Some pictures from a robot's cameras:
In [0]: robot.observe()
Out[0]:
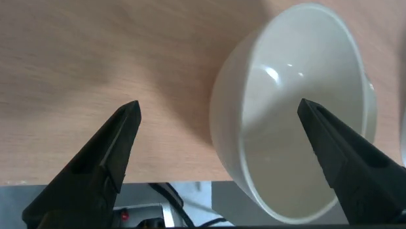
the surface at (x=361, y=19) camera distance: 32.4 centimetres
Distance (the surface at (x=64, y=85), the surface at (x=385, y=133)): 50.5 centimetres
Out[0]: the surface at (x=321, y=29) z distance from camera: 14.8 centimetres
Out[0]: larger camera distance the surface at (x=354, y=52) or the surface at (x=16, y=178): The surface at (x=354, y=52)
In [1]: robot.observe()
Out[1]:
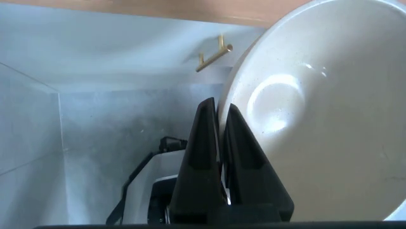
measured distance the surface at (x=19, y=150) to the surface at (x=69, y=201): 45.2 centimetres
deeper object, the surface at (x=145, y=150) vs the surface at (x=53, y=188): The surface at (x=145, y=150)
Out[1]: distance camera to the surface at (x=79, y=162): 83.8 centimetres
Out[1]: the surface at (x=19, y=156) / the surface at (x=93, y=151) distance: 37.5 centimetres
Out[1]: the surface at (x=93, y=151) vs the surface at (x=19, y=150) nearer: The surface at (x=19, y=150)
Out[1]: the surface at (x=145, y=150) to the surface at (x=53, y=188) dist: 36.2 centimetres
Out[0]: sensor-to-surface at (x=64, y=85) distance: 11.6 centimetres
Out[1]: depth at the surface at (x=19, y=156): 48.1 centimetres
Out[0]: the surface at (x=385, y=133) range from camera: 39.2 centimetres
